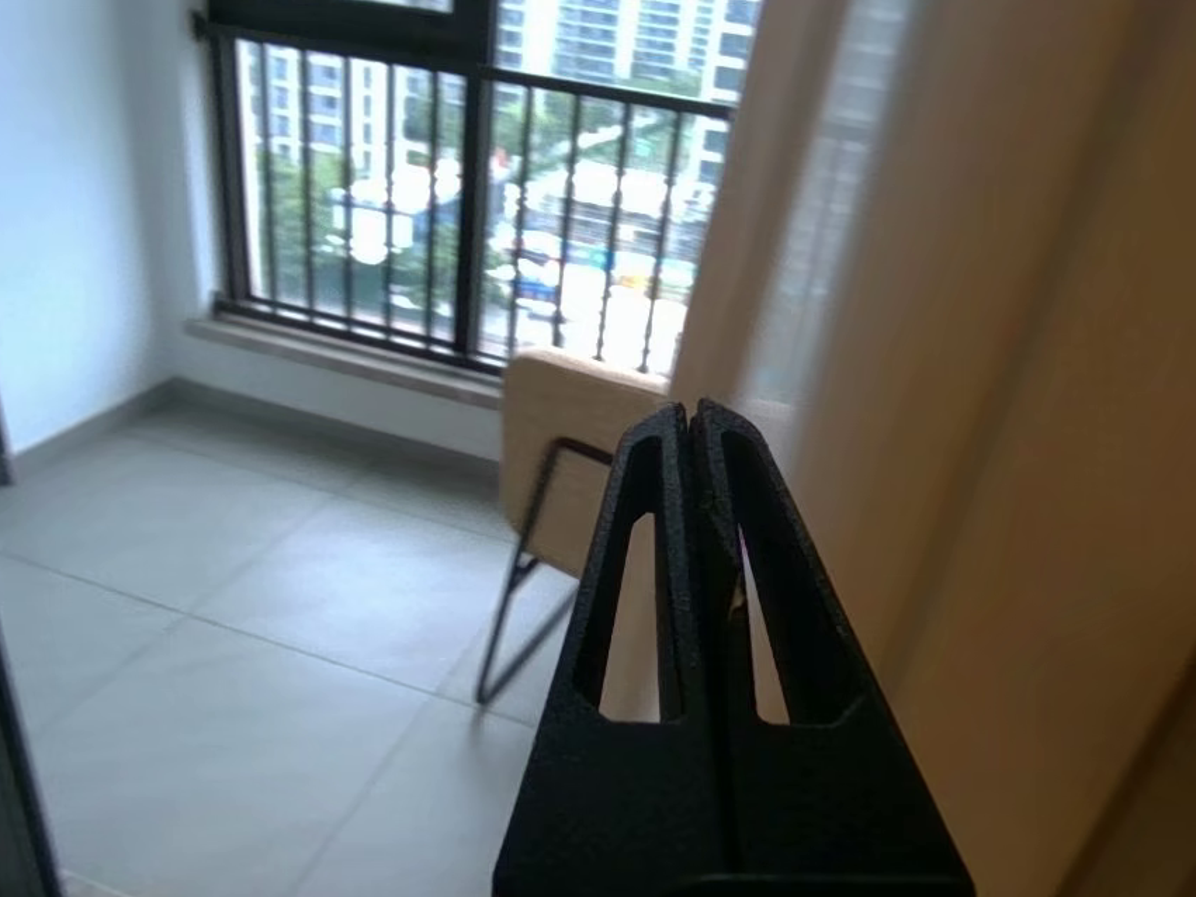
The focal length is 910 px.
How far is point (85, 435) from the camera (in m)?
2.48
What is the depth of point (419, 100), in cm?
229.6
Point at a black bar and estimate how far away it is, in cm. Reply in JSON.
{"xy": [627, 106], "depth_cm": 216.1}
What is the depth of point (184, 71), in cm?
233.3
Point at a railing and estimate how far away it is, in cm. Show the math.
Pixel: (451, 239)
Edge pixels: (439, 358), (484, 71)
Size in the image = √((484 - 439)² + (358 - 71)²) = 291 px
Real size ≈ 78.4 cm
Distance from the camera = focal length × real size / size in the image = 910 × 78.4 / 291 = 245.2 cm
